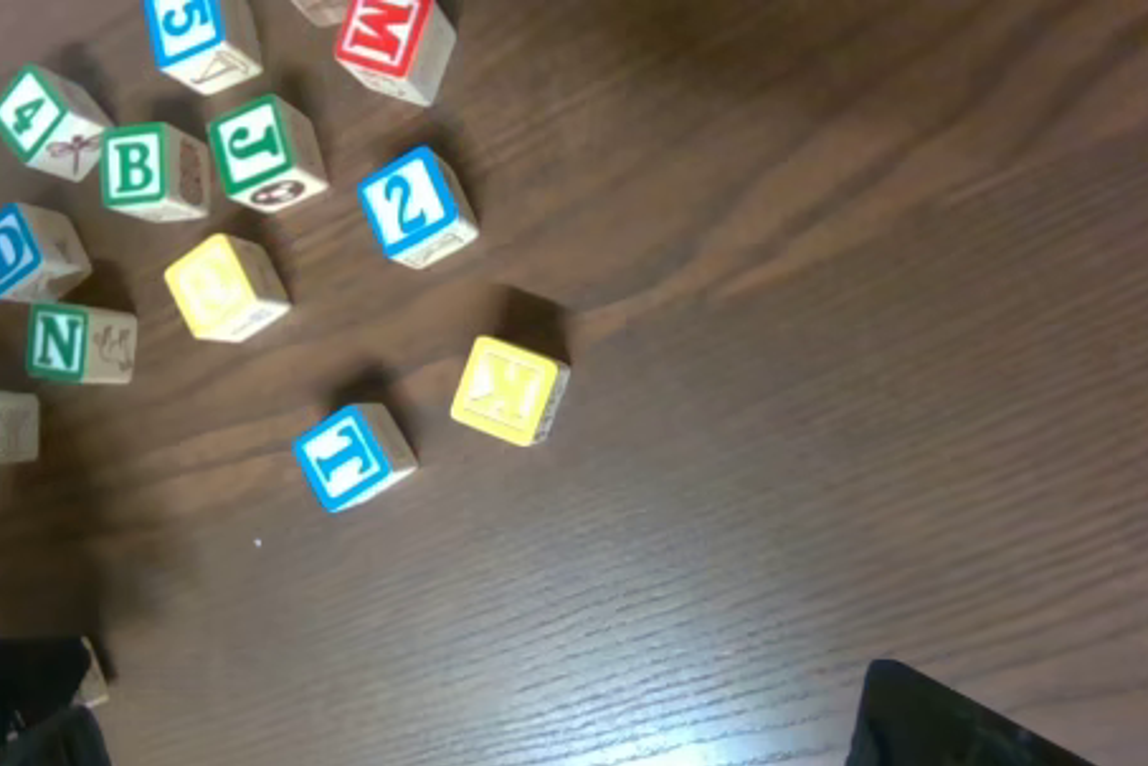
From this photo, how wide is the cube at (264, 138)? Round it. 0.04 metres
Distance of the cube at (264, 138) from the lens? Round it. 0.30 metres
